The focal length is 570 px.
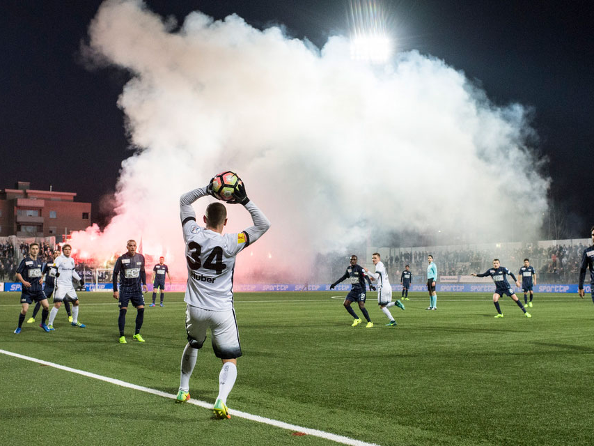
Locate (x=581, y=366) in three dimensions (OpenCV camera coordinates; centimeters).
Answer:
(451, 228, 900)

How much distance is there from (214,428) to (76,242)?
7751 centimetres

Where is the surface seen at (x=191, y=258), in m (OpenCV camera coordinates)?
(-1.10, 0.37, 5.92)

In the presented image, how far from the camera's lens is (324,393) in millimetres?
7116

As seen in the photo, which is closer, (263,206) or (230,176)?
(230,176)

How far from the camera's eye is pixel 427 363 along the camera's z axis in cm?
945

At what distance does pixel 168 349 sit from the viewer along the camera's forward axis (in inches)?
448

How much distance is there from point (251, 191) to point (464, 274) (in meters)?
28.2

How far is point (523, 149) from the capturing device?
61210mm

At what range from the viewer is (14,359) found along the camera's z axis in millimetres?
9825

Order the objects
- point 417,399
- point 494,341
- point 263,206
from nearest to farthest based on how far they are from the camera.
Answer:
1. point 417,399
2. point 494,341
3. point 263,206

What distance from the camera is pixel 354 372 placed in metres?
8.65

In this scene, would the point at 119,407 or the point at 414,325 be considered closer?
the point at 119,407

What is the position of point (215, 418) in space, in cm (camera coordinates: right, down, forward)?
(-82, 196, 571)

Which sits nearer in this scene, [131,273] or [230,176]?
[230,176]

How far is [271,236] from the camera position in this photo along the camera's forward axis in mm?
67701

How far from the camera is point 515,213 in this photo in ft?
213

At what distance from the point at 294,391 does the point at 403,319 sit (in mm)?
12546

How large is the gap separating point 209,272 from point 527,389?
4.40 metres

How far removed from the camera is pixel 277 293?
48.1 metres

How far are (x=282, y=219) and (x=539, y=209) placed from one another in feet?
100

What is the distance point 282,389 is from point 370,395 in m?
1.15

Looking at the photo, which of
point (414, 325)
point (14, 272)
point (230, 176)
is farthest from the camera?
point (14, 272)
